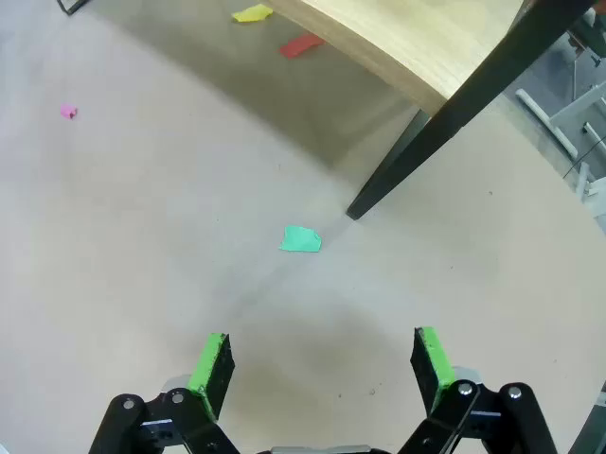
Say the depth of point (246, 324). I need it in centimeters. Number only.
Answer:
24.6
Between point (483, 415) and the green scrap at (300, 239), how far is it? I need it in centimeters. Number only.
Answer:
19.4
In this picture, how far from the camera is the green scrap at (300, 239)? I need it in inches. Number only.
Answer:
10.2
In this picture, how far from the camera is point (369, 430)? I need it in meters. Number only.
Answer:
0.242
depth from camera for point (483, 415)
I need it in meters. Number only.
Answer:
0.082
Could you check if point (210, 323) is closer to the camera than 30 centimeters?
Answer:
yes
